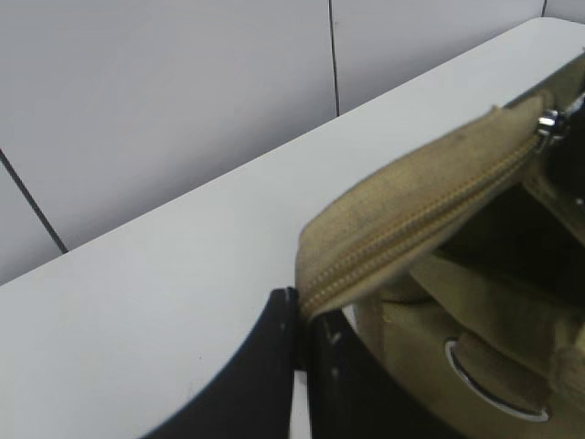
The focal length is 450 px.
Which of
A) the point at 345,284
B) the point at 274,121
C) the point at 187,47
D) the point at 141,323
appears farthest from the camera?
the point at 274,121

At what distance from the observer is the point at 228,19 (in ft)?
1.517

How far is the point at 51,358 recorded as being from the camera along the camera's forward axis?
0.364 metres

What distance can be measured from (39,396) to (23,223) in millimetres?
182

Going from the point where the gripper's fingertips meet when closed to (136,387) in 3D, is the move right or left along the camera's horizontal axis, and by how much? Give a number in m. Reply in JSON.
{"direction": "left", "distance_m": 0.116}

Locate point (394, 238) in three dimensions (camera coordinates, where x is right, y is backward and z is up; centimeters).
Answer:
(2.4, -10.8, -0.8)

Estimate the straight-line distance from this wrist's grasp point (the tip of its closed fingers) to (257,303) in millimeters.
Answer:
255

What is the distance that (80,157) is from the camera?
44.8cm

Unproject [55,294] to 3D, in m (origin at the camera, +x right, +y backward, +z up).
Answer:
(-0.219, -0.419, -0.083)

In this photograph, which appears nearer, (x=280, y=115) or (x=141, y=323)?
(x=141, y=323)

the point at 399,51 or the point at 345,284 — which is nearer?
the point at 345,284

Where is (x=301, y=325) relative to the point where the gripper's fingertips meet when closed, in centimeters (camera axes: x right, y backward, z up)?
(0.0, 1.8, 0.4)

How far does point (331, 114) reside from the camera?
0.614 m

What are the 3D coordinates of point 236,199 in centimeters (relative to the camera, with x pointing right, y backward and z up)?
(-6.0, -47.7, 0.5)

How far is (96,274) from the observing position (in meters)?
0.429

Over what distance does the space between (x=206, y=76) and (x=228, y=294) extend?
23.8cm

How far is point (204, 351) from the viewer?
34.4 cm

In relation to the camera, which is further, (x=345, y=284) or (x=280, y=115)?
(x=280, y=115)

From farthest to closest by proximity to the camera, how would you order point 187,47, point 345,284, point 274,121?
point 274,121 > point 187,47 > point 345,284

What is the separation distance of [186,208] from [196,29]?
18.1 centimetres

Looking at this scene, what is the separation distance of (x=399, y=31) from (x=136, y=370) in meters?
0.512

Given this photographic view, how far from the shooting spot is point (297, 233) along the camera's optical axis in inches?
16.63

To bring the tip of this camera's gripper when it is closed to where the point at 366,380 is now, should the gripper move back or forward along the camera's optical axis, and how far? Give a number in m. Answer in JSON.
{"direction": "back", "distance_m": 0.043}

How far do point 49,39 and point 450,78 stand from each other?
18.14 inches

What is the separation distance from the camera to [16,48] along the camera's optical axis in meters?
0.371

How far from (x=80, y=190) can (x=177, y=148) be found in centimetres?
10.9

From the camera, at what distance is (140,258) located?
17.11 inches
